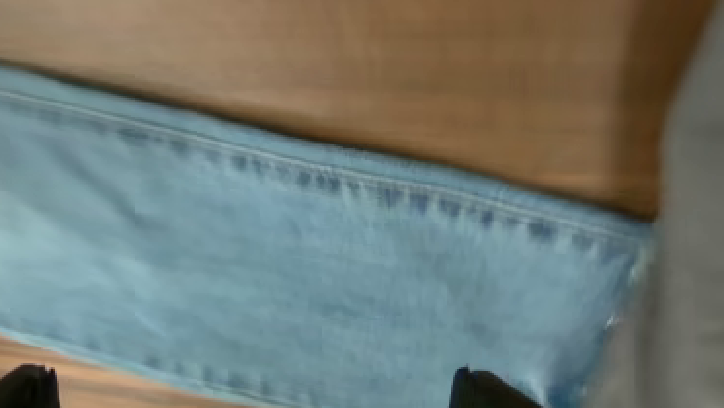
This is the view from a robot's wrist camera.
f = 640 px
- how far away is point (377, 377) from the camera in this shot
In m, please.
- 0.300 m
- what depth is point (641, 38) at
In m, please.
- 0.206 m
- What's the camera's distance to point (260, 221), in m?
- 0.267 m
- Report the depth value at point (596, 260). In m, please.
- 0.248 m
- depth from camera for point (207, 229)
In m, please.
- 0.274 m
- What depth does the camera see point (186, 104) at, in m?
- 0.244 m
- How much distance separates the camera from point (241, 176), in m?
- 0.257 m
